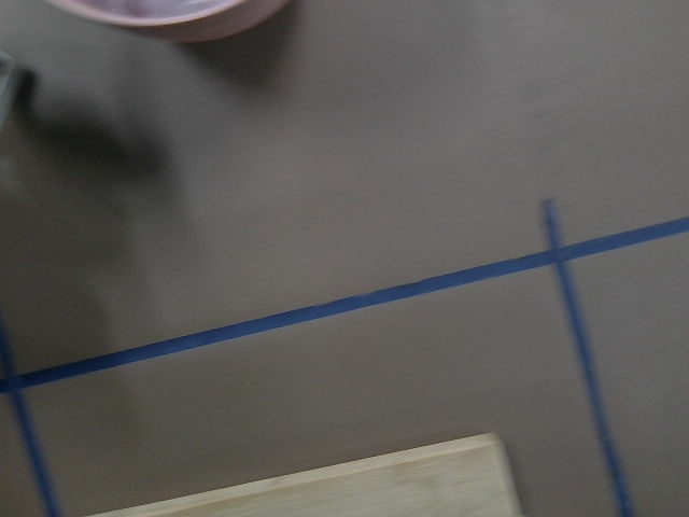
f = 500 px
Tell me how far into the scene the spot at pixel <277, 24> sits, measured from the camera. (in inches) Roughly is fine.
Roughly 14 inches.
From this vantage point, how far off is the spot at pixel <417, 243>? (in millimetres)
That's 348 millimetres.
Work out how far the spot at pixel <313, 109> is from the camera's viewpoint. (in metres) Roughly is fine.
About 0.35 metres.
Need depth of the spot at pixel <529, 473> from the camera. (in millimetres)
Roughly 350 millimetres from the viewpoint.
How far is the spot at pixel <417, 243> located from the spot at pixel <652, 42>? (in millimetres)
Just about 209 millimetres.
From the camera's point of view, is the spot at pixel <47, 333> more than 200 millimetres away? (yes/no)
yes
